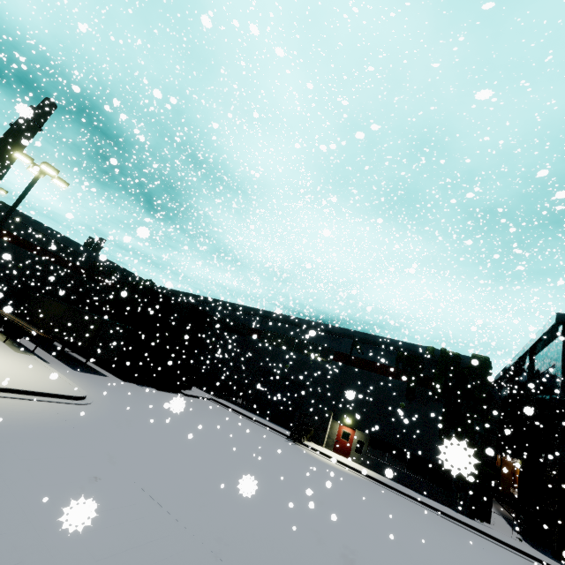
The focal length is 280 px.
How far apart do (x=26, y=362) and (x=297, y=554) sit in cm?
1779

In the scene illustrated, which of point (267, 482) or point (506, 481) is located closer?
point (267, 482)

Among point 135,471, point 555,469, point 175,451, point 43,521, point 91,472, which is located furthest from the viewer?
point 555,469

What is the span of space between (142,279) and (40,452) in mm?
38426

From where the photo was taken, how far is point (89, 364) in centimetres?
2450

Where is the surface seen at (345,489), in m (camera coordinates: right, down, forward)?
(3.58, 11.73, 16.00)

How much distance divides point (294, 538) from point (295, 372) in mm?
20363

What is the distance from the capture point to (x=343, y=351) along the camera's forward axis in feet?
90.8

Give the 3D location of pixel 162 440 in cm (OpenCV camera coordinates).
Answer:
(-547, 725, 1292)

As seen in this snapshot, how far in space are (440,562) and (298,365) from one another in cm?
1894

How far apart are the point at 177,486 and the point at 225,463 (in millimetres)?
4197

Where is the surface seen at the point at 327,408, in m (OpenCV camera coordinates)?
(4.19, 11.59, 26.02)

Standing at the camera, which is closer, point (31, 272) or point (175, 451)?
point (175, 451)

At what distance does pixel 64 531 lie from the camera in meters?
5.83

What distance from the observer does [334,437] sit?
24.9 m

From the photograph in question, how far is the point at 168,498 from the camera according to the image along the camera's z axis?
845 cm

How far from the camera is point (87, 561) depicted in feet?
17.5

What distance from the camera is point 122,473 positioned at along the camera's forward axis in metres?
8.87

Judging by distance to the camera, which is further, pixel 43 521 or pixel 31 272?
pixel 31 272

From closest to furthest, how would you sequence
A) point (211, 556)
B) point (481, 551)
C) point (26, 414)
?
point (211, 556) → point (26, 414) → point (481, 551)

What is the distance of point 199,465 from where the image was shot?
11719 mm

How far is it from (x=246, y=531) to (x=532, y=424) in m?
31.3

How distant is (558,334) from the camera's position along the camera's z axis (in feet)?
53.2
